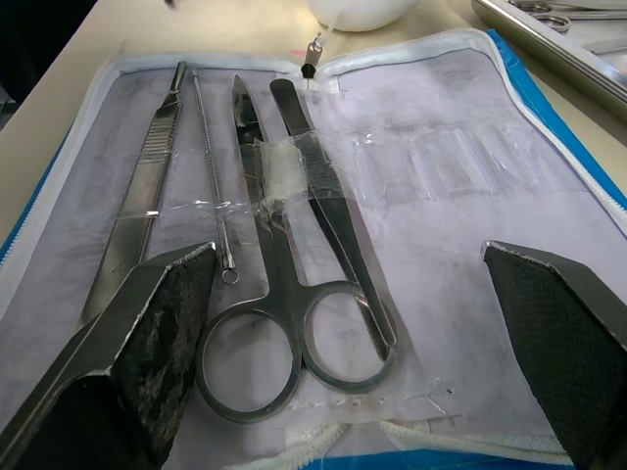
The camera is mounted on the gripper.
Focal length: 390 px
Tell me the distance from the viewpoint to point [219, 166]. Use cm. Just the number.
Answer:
12.2
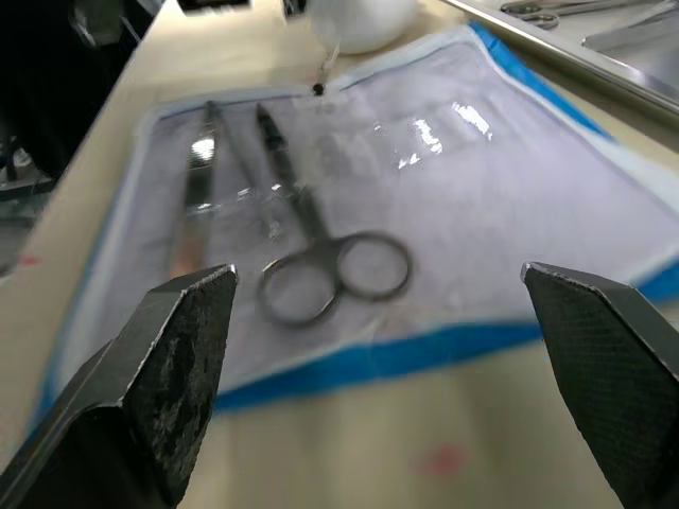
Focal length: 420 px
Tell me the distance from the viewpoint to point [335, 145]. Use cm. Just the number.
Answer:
15.5
